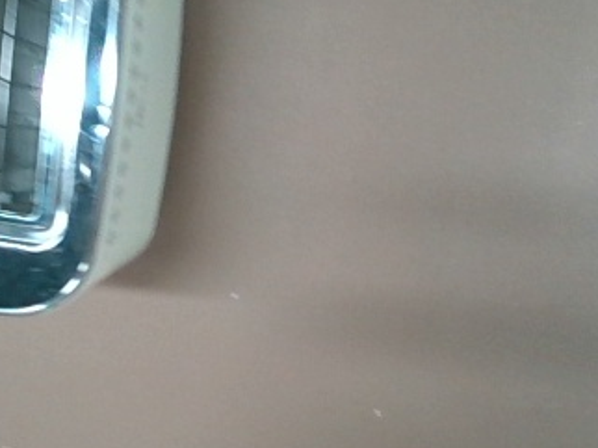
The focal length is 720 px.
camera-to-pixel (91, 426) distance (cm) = 54
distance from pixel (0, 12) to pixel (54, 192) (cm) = 10
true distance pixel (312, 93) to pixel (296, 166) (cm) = 5
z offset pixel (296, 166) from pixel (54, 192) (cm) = 17
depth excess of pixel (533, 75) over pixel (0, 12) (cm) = 15
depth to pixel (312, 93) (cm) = 52
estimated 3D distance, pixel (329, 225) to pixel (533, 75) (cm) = 18
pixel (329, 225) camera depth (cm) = 53
